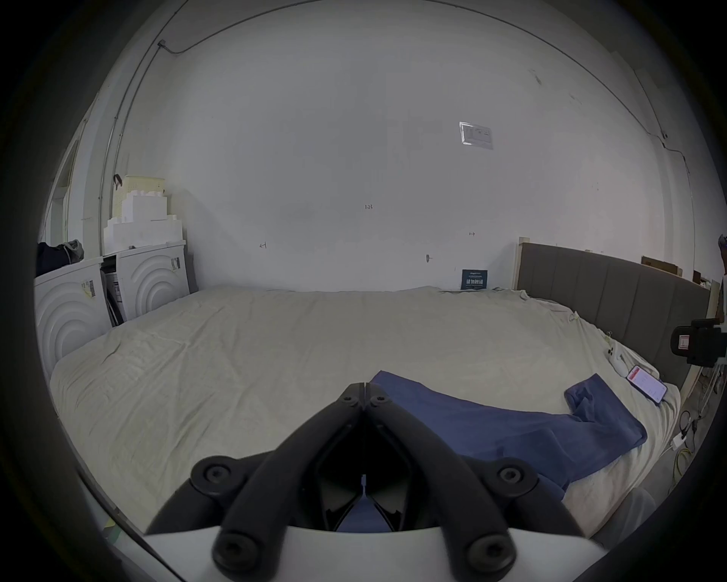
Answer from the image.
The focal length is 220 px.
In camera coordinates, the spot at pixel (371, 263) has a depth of 120 cm.
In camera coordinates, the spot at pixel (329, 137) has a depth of 102 cm.
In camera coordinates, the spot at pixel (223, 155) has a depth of 104 cm.
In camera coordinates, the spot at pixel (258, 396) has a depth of 36 cm.
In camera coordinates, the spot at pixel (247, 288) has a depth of 118 cm.
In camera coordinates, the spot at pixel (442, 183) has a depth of 107 cm.
